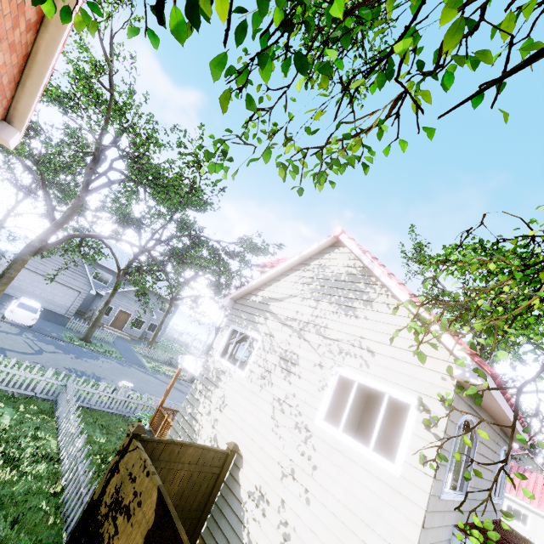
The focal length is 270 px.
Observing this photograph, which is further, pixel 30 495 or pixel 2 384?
pixel 2 384

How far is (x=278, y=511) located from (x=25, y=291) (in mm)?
26991

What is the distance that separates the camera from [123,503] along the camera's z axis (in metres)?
4.78

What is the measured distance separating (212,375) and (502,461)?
815 cm

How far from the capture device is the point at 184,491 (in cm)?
649

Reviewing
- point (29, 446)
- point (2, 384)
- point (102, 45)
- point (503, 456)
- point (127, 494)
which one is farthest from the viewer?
point (102, 45)

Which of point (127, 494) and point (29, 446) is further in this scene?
point (29, 446)

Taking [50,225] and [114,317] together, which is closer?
[50,225]

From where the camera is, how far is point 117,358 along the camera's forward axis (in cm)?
2225

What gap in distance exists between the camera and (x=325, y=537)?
17.0 ft

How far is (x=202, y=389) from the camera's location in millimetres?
9797

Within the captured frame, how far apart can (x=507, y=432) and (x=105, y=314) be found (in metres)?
34.6

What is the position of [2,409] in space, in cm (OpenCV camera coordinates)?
(-858, 438, 868)

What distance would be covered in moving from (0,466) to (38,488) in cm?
100

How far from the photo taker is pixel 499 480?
28.6 feet

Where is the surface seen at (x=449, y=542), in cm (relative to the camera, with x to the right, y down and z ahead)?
(353, 540, 542)

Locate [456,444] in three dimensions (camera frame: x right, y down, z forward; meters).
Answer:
(3.74, 3.48, 5.50)

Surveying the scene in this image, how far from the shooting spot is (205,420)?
892 centimetres

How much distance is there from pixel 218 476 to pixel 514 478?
4233 centimetres

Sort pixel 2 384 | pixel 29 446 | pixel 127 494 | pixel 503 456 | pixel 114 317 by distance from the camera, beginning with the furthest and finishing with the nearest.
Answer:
pixel 114 317, pixel 2 384, pixel 503 456, pixel 29 446, pixel 127 494

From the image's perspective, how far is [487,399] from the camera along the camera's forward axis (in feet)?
17.7

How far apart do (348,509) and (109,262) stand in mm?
36168

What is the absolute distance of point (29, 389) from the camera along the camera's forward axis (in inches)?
395
